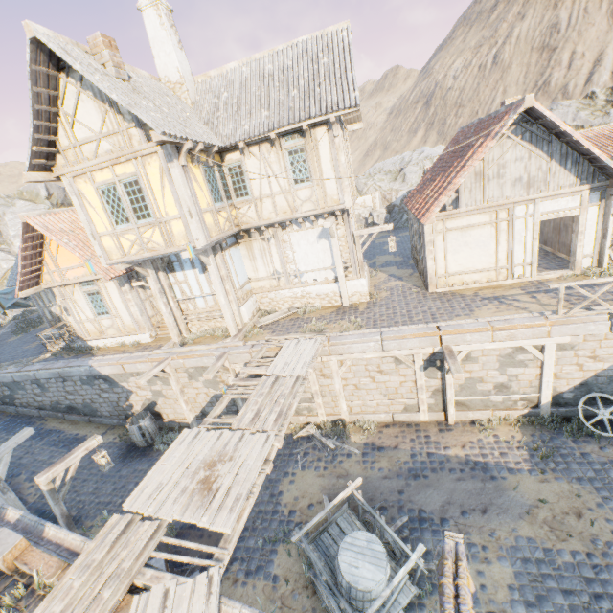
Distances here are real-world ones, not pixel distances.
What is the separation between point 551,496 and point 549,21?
70136 millimetres

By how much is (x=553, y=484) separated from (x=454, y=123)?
6221cm

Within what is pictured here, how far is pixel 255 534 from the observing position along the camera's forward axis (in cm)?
834

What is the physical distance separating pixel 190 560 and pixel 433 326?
8.56 m

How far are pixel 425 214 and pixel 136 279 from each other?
41.1 ft

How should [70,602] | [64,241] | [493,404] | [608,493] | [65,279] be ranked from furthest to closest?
[65,279] > [64,241] > [493,404] > [608,493] > [70,602]

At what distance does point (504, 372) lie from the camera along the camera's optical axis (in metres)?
9.52

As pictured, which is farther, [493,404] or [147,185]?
[493,404]

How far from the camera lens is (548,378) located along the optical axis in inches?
362

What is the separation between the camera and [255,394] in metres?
8.23

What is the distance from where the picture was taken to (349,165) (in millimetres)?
12359

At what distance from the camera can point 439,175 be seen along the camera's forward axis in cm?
1316

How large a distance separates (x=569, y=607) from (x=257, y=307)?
487 inches

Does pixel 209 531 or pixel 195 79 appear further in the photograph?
pixel 195 79

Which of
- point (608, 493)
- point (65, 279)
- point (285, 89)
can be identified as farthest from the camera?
point (65, 279)

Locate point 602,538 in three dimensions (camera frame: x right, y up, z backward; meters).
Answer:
(6.44, -5.04, -6.66)

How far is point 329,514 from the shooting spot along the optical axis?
8.37 m

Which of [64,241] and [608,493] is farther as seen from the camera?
[64,241]

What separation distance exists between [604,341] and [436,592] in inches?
309

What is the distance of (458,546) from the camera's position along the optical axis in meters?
4.50

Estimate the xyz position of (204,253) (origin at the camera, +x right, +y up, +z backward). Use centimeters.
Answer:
(-369, 193, -1110)

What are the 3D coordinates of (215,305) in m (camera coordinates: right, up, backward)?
(-3.87, 0.06, -13.09)

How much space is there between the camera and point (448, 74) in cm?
6188
